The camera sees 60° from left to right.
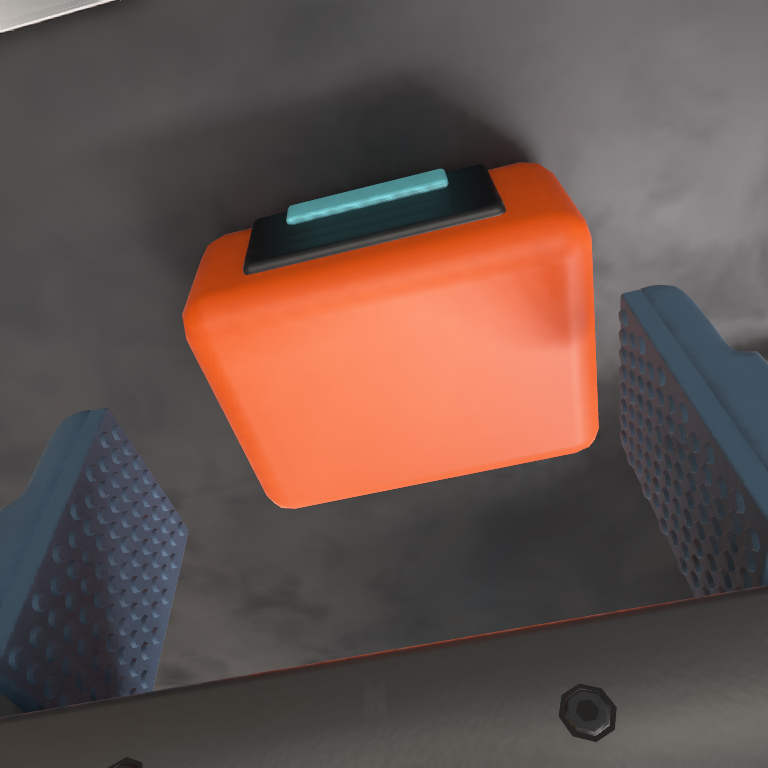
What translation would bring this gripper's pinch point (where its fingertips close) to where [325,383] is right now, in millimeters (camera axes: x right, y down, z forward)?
(-12, -8, 17)

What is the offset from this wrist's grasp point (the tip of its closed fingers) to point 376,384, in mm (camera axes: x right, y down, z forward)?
(0, -8, 18)

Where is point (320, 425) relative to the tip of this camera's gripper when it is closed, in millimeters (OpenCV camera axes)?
(-14, 2, 25)

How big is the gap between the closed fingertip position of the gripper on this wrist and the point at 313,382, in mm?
24

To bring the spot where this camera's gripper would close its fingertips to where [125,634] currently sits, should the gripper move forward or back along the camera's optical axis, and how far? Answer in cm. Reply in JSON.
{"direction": "back", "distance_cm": 1.8}

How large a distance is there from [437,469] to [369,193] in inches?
2.73

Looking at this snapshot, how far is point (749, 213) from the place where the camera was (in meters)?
0.174

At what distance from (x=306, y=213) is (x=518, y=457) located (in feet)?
0.258

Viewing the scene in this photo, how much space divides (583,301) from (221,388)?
81 mm

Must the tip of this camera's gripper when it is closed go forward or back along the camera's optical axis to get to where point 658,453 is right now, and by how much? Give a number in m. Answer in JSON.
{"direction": "back", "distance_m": 0.020}

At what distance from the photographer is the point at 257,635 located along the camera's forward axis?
28.5cm

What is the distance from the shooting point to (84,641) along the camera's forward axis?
0.332 feet

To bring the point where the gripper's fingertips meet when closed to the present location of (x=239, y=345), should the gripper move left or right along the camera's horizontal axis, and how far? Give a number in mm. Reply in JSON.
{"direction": "left", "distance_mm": 30}

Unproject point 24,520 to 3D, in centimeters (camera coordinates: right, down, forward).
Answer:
(-5.6, 2.1, 10.3)

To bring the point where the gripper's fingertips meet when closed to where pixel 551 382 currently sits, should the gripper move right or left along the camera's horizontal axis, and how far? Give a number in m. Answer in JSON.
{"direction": "right", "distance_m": 0.040}

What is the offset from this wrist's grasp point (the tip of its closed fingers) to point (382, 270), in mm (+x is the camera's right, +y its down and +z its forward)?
(1, -31, 4)

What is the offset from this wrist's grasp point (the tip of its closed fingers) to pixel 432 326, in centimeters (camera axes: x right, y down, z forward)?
(1.2, -2.0, 0.9)

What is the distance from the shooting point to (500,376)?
0.491 ft

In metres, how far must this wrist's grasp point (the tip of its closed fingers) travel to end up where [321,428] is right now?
0.029

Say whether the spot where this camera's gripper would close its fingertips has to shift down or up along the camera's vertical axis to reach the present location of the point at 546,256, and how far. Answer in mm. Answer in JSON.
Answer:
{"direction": "up", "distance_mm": 34}
